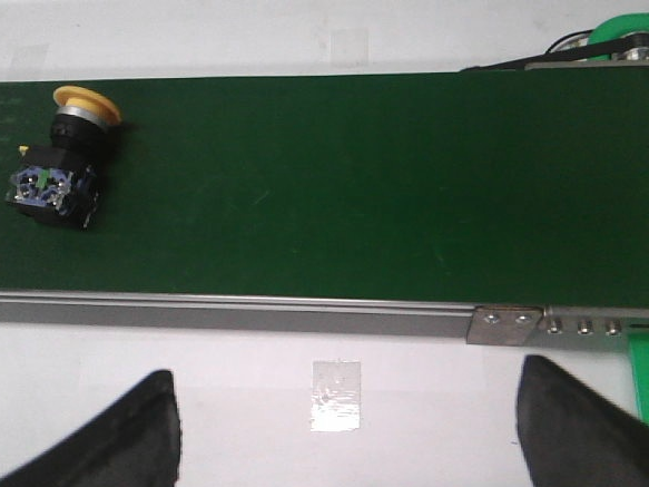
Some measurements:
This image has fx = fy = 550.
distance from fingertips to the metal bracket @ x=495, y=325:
20cm
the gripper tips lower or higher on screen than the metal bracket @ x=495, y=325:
lower
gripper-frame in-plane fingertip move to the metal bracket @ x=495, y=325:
right 8cm, down 7cm
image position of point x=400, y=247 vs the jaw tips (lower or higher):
higher
